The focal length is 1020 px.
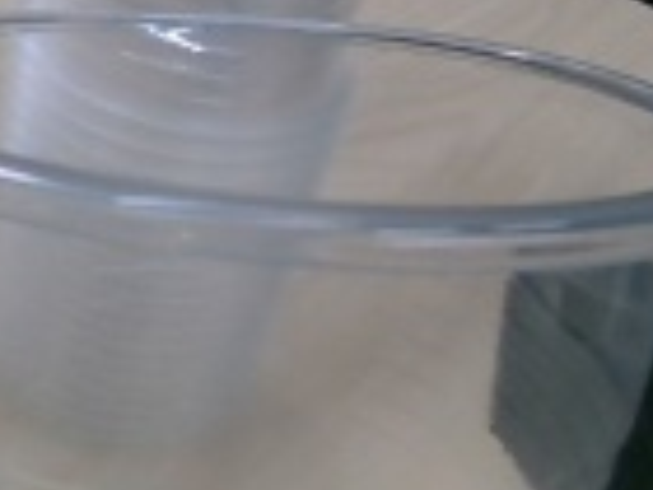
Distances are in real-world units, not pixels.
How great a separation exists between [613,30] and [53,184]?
1.632ft

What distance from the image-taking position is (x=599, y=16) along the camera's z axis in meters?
0.527

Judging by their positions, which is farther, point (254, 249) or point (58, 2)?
point (58, 2)

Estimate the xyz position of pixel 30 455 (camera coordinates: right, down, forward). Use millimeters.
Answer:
(-19, 13, 62)

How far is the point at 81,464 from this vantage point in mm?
62

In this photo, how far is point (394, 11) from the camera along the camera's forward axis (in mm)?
467

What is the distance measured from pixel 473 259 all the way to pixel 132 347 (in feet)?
0.064

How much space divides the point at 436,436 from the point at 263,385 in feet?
0.038

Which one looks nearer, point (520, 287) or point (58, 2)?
point (520, 287)

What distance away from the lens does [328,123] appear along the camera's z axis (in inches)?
5.09

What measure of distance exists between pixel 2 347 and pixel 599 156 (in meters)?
0.058

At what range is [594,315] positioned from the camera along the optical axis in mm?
65

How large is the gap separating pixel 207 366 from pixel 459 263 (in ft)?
0.050

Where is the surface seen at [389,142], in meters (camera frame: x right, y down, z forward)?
(0.007, -0.012, 0.125)

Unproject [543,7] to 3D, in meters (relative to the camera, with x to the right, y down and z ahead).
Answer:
(0.101, -0.115, 0.515)

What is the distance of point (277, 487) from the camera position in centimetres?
6.2

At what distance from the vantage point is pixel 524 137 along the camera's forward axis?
0.106 meters

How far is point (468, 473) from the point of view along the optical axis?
66 mm

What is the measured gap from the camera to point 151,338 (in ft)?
0.189
